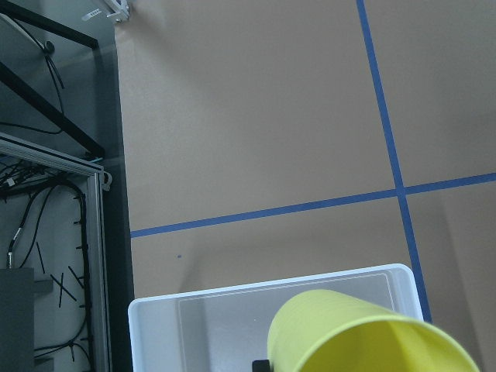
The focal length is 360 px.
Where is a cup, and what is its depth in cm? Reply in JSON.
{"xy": [364, 341], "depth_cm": 20.0}
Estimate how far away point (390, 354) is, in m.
0.19
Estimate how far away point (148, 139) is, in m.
0.57
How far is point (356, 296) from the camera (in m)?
0.46
